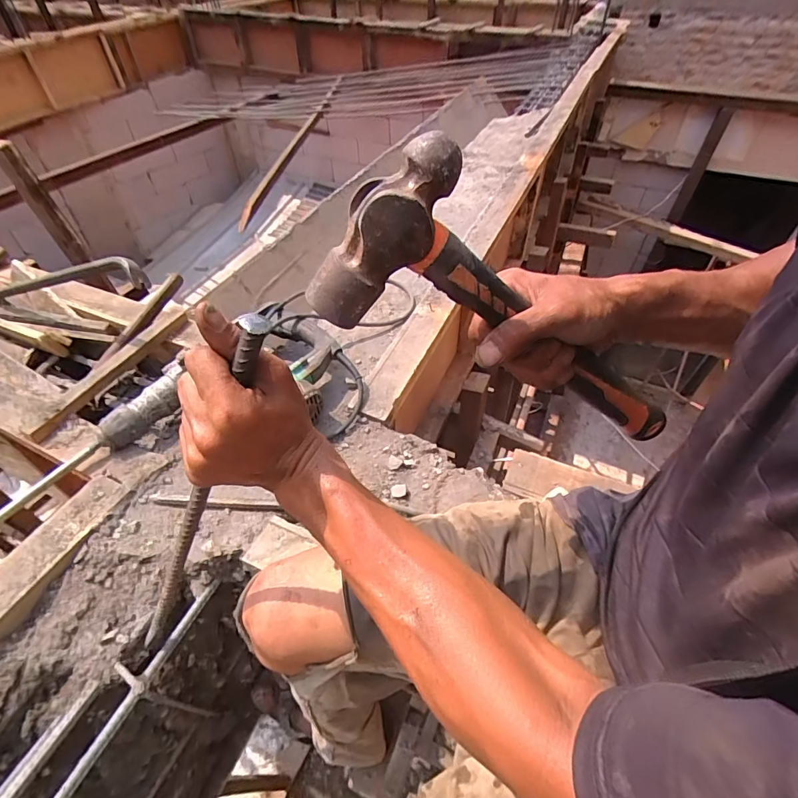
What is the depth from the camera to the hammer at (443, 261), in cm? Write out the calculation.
Edges: (416, 139), (649, 440)
Actual span across the line of sight ≈ 29.3 cm
Span in the image = √((649 − 416)² + (440 − 139)²) = 381 px
Focal length ≈ 440 px
Distance = focal length × actual span / span in the image = 440 × 29.3 / 381 = 33.8 cm
